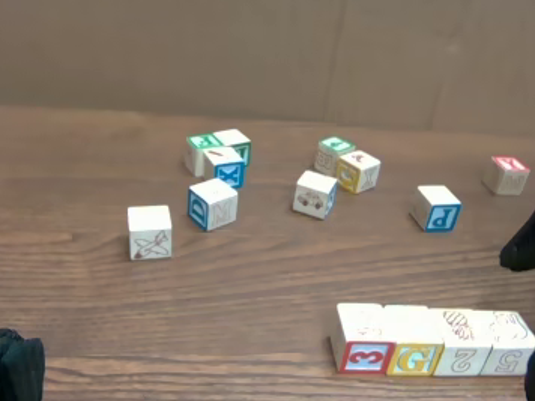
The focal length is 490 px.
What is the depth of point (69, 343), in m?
0.299
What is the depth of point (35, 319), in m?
0.312
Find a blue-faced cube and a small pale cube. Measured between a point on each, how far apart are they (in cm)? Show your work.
Blue-faced cube: pixel (436, 206), depth ≈ 43.2 cm
Small pale cube: pixel (316, 189), depth ≈ 43.3 cm
Offset in the image plane ≈ 10.8 cm
Depth offset = 43.3 − 43.2 = 0.1 cm
Straight-line distance = √(offset in the image plane² + depth offset²) = √(10.8² + 0.1²) = 10.8 cm
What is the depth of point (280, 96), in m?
0.625
